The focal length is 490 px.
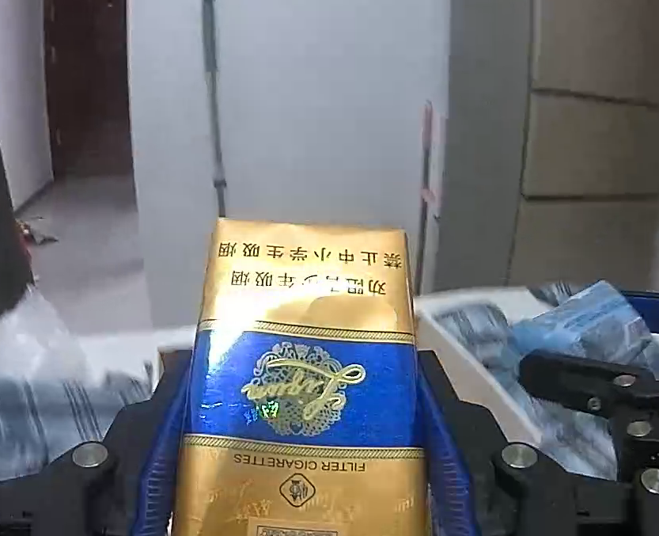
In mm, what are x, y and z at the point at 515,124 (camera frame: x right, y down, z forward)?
(444, -332, 1058)

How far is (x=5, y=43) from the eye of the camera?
2489 millimetres

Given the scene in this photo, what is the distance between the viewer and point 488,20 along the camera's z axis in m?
1.099

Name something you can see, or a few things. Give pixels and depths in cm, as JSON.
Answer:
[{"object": "tissue pack", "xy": [566, 314], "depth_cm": 18.6}]

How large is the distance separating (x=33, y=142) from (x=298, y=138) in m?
2.882

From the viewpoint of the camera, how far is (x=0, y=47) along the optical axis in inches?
95.83

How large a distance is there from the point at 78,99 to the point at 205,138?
2.875 meters

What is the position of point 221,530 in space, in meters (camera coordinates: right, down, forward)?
(-0.022, 0.056, 0.090)

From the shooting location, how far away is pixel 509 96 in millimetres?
1069

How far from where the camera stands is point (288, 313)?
116 mm

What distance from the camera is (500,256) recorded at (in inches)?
47.23

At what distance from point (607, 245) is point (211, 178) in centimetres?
113.5

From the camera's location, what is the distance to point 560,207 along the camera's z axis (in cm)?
108.8

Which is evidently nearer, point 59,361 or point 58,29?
point 59,361

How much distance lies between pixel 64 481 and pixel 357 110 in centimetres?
141.6

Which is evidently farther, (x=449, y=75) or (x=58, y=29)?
(x=58, y=29)

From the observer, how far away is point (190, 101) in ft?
4.174

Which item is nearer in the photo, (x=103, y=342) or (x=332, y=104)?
(x=103, y=342)
